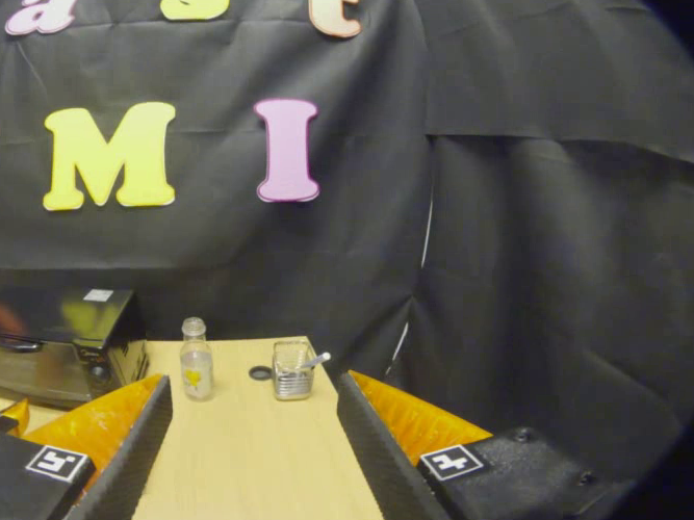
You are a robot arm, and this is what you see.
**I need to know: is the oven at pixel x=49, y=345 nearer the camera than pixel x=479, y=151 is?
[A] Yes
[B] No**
A

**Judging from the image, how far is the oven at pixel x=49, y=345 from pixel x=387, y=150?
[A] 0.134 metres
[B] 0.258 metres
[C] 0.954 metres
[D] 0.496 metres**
C

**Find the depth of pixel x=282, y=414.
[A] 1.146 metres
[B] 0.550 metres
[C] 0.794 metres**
B

